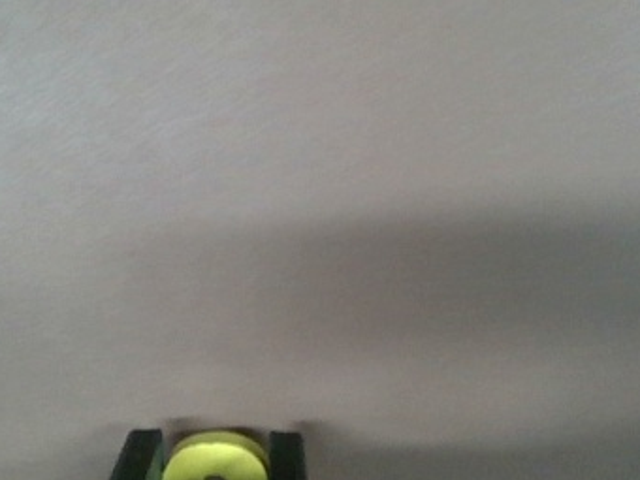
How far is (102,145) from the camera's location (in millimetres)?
162

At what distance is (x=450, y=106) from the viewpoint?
163 millimetres

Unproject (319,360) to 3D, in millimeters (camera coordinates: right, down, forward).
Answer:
(-1, 27, 168)

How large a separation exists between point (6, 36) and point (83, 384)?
8.2 cm

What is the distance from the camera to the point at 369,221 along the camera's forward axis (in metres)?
0.165

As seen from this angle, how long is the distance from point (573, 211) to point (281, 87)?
2.78 inches

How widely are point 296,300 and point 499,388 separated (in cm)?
5.0

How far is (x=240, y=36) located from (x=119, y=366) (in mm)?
80

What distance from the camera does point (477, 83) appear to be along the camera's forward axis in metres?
0.163

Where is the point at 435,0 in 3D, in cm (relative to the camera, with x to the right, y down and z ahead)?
(2.5, -5.3, 16.1)

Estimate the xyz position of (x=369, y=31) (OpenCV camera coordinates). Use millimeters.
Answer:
(11, -46, 161)

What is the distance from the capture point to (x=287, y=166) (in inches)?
6.43

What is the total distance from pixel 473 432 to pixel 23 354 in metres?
0.105

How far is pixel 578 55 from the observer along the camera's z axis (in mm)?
163

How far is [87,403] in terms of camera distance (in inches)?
6.59

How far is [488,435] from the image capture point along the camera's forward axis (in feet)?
0.559

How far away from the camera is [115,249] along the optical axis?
0.164 m

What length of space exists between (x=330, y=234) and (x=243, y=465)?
53mm
